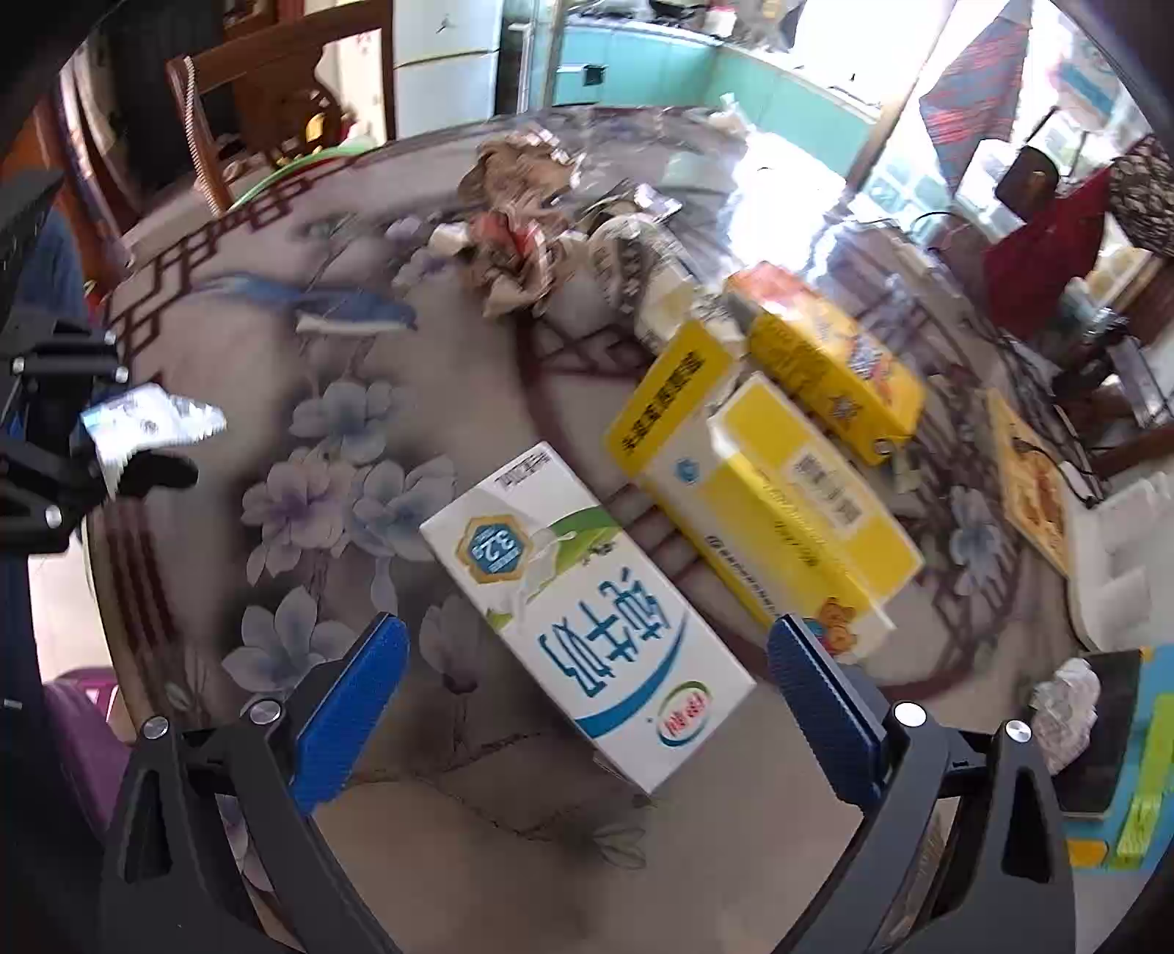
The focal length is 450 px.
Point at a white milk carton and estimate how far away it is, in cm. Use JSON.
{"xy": [588, 610], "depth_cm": 13.3}
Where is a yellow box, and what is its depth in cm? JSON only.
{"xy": [786, 514], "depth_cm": 15.7}
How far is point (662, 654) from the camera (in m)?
0.131
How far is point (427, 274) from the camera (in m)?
0.236
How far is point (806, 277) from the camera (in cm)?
30.4
